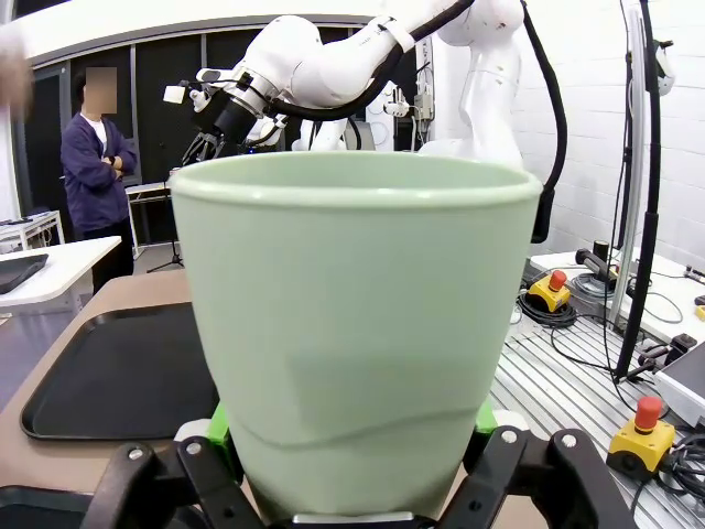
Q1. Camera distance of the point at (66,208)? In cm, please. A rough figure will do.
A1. 395 centimeters

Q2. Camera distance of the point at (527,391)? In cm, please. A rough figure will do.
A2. 63 centimeters

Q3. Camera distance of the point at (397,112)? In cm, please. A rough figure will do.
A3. 282 centimeters

